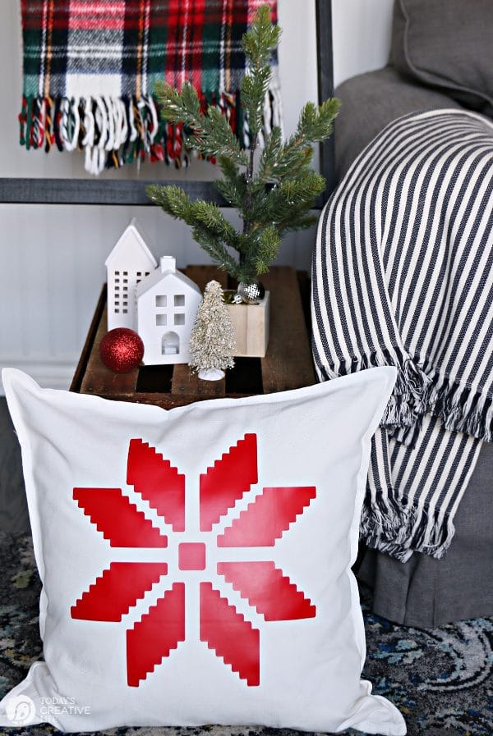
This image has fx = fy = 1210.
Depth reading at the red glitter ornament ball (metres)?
Roughly 1.83 metres
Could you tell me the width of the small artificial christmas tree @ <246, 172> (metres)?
Roughly 0.27 metres
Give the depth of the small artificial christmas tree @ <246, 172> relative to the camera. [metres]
Roughly 1.92 metres
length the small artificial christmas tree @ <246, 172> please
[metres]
Roughly 0.42 metres
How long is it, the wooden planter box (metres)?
Roughly 0.11 metres
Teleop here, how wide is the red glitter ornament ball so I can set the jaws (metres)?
Roughly 0.07 metres
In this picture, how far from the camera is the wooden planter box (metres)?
Roughly 1.89 metres
